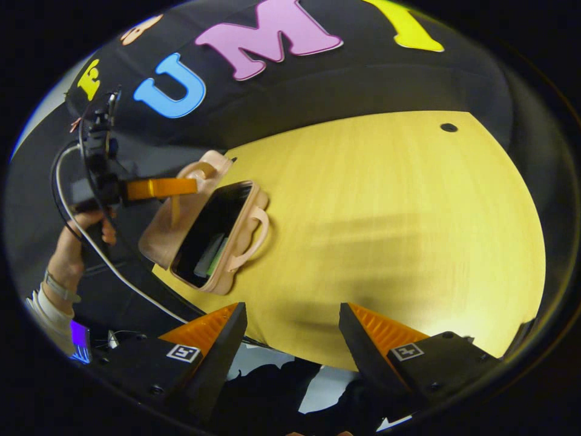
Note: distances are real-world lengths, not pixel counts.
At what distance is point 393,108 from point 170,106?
81.3 cm

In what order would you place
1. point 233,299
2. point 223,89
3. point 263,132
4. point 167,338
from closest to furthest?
point 167,338 < point 233,299 < point 223,89 < point 263,132

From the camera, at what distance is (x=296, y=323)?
0.29 m

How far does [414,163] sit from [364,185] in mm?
149

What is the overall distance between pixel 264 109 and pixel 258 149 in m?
0.23

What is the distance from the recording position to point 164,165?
0.91m

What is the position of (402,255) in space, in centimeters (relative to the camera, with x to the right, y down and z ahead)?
(19.1, 7.1, 28.2)

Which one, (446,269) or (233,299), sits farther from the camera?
(233,299)

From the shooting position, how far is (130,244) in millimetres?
869

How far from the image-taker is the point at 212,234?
0.56m

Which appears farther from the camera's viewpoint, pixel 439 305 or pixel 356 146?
pixel 356 146

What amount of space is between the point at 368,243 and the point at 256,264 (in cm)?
24.4

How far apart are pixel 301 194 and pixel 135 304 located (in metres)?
1.13

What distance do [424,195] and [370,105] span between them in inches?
15.49

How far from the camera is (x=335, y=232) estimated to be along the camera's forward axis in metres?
0.37

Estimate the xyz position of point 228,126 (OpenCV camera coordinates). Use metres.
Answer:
(-0.251, -0.427, 0.677)

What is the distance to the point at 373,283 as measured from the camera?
0.28m

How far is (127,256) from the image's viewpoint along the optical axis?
2.724 feet

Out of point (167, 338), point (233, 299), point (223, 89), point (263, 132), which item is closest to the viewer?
point (167, 338)

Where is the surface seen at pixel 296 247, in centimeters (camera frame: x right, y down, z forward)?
(1.3, 6.9, 39.6)

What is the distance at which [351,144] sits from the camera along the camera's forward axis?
0.51 meters

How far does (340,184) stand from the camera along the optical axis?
1.446 feet

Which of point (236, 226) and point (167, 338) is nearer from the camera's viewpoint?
point (167, 338)
